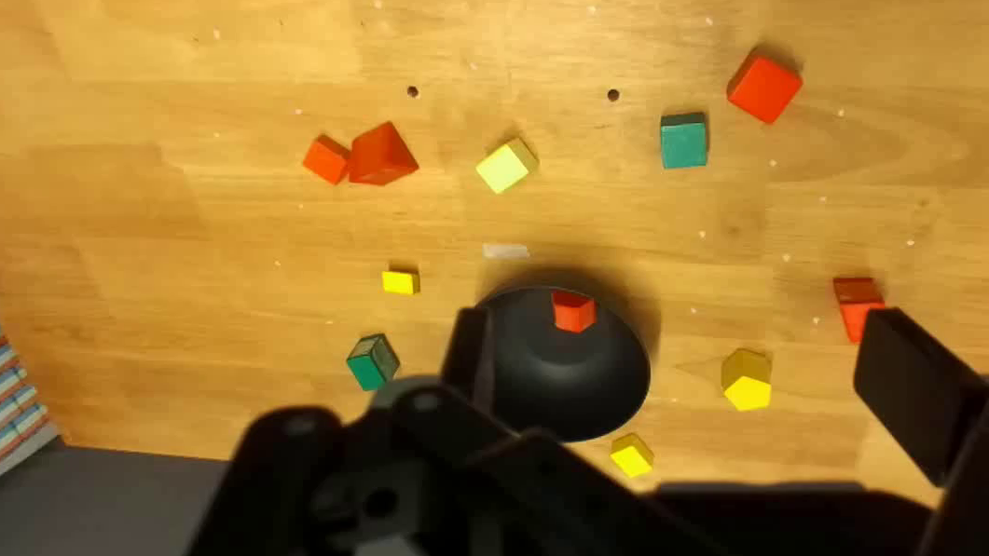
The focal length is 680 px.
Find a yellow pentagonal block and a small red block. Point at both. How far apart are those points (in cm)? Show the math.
Yellow pentagonal block: pixel (747, 382), depth: about 59.3 cm
Small red block: pixel (574, 314), depth: about 57.8 cm
Gap across the image: about 16.1 cm
Depth gap = 59.3 - 57.8 = 1.5 cm
Straight-line distance = sqrt(gap across the image^2 + depth gap^2) = sqrt(16.1^2 + 1.5^2) = 16.2 cm
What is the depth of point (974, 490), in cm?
8.6
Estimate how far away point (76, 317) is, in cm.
74.1
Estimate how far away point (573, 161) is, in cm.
55.7
